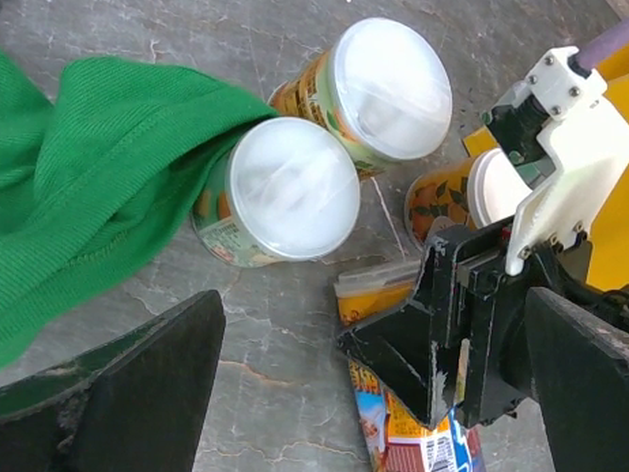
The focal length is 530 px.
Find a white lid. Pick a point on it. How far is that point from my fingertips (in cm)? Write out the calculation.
Where the fingertips would meet: pixel (371, 301), depth ≈ 14.9 cm
White lid: pixel (391, 83), depth ≈ 27.2 cm
Forward = object depth - fingertip depth = 27.2 - 14.9 = 12.3 cm
Right of the fingertips ≈ 0.8 cm
Down from the fingertips ≈ -9.6 cm
Distance = √(forward² + right² + down²) = √(12.3² + 0.8² + (-9.6)²) = 15.6 cm
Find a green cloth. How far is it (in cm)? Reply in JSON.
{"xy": [61, 196], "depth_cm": 21.7}
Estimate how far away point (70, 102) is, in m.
0.223
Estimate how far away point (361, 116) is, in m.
0.261
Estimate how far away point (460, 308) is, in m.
0.222
